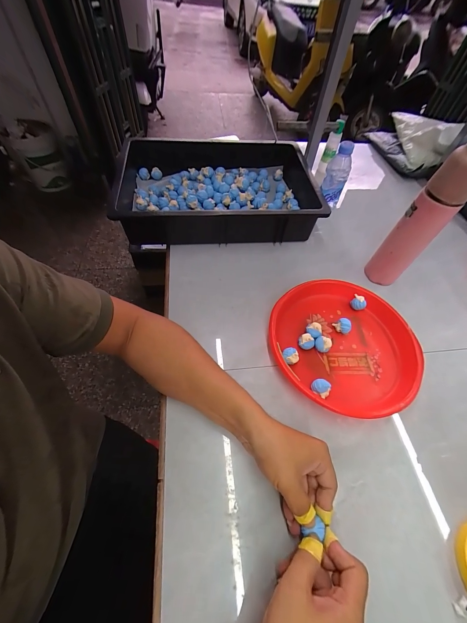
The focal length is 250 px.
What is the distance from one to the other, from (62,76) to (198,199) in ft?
4.355

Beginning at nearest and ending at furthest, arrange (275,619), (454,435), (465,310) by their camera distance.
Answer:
1. (275,619)
2. (454,435)
3. (465,310)

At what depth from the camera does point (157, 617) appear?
0.896ft

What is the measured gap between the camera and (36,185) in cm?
167.3

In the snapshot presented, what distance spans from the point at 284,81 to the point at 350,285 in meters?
2.502

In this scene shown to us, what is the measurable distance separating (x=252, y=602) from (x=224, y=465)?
132 millimetres

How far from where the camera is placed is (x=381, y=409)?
376mm

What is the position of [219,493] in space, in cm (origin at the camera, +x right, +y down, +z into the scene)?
(-1.8, 23.9, 33.1)

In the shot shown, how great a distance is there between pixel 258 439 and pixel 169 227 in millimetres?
421

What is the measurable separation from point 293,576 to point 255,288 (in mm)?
418

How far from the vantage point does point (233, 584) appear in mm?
284

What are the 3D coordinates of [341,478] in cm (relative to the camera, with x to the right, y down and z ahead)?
(14.9, 23.1, 34.9)

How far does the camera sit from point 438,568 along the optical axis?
302 mm

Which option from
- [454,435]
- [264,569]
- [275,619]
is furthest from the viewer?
[454,435]

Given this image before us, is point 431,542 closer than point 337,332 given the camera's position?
Yes

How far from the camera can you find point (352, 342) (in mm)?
461

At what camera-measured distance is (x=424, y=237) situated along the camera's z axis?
43.5cm

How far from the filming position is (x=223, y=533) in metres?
0.310

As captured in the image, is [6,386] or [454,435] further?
[454,435]

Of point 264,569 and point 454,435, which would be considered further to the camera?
point 454,435

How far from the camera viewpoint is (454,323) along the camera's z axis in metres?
0.520

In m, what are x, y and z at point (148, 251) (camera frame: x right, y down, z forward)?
(-0.357, -0.250, 1.058)

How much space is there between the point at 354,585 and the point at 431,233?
48.6 centimetres
